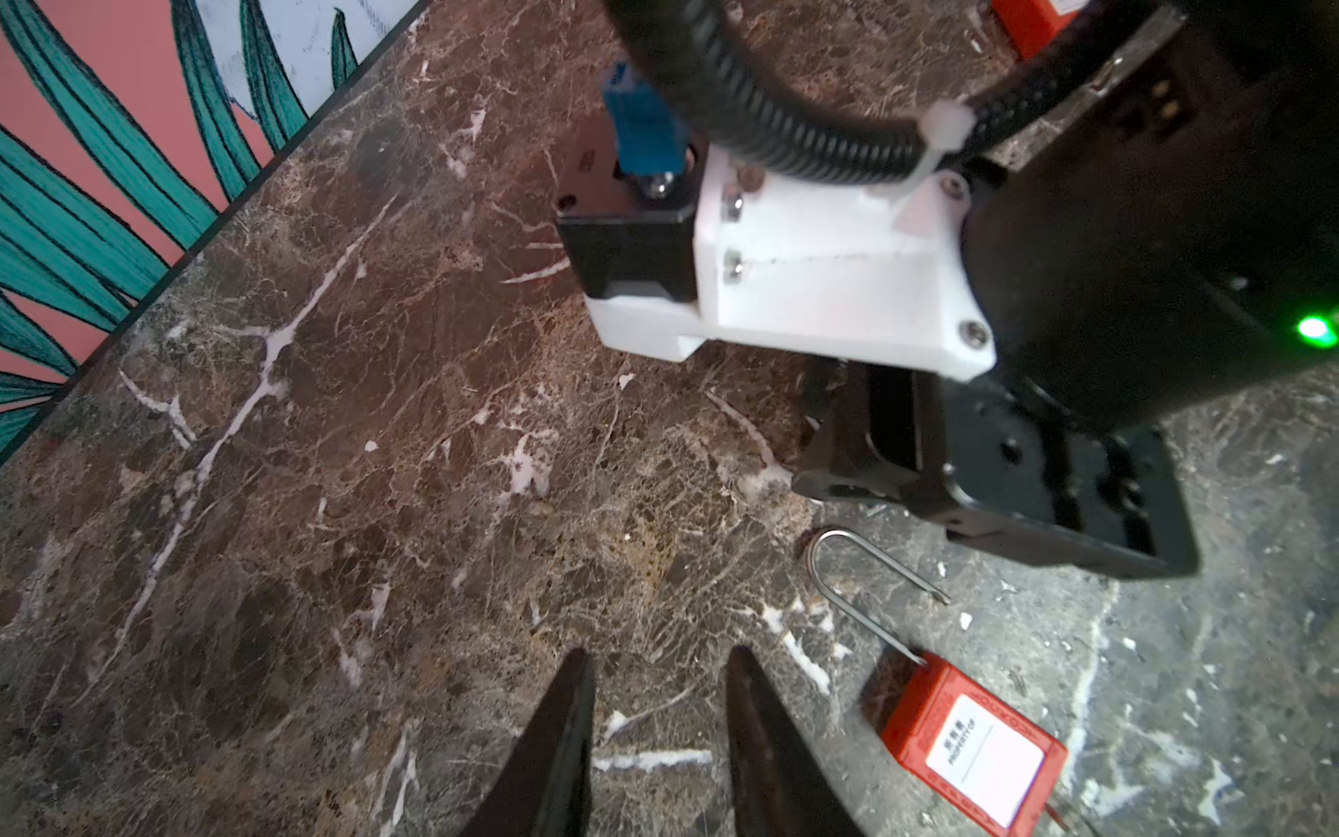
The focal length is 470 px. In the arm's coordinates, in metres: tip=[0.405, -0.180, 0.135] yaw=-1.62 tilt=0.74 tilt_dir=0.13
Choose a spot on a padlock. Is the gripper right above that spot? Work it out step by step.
Padlock: pixel (964, 742)
Spot straight below the gripper: (693, 600)
Offset right in the image: about 0.097 m
Offset up in the image: about -0.042 m
Image right, in the arm's axes = (cos(yaw), sin(yaw)) = (cos(-1.62), sin(-1.62)) = (-0.049, -0.999)
Image up, in the arm's axes = (-sin(yaw), cos(yaw)) = (0.999, -0.049)
Move = offset right * image right + offset up * image up = 0.097 * (-0.049, -0.999) + (-0.042) * (0.999, -0.049) = (-0.047, -0.095) m
Target = tip + move = (0.405, -0.180) + (-0.047, -0.095) = (0.358, -0.275) m
Length of the move = sqrt((-0.047)^2 + (-0.095)^2) = 0.106 m
Lined up (within 0.02 m)? 0.106 >= 0.02, so no
